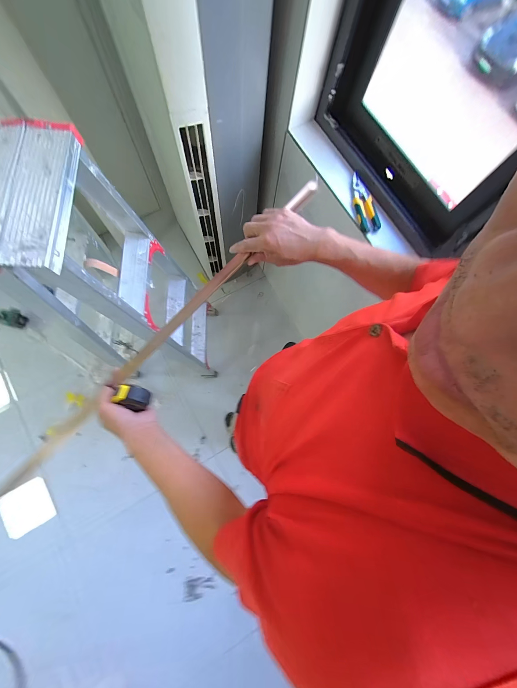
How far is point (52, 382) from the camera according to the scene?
4.763ft

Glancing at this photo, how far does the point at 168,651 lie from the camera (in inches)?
51.45

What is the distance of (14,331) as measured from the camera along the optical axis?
1.519m

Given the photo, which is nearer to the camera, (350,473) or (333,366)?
(350,473)

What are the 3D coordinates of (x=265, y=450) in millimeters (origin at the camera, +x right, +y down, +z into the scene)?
(7, 104, 258)

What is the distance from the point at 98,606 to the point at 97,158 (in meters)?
2.289

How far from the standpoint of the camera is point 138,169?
57.80 inches

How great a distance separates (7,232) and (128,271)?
31.8 centimetres

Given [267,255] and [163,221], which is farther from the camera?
[163,221]

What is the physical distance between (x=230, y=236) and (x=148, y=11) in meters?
0.756

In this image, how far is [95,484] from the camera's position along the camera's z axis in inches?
53.03

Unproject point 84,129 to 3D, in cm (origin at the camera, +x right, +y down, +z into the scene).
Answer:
(-84.7, -104.4, 127.6)

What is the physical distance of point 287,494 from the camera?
7.80 inches

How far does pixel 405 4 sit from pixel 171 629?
2512mm

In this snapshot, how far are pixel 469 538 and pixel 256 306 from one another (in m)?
1.645

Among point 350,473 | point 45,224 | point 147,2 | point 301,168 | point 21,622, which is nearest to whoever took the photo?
point 350,473

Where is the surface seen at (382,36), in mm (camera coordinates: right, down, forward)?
(336, -836, 714)

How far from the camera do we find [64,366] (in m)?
1.468

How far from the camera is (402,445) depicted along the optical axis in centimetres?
15.8

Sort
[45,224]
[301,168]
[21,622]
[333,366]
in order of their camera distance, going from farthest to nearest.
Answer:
[21,622] > [301,168] > [45,224] > [333,366]

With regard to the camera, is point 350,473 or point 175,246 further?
point 175,246

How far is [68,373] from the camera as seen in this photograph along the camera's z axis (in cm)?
143.3

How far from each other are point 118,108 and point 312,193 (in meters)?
1.193
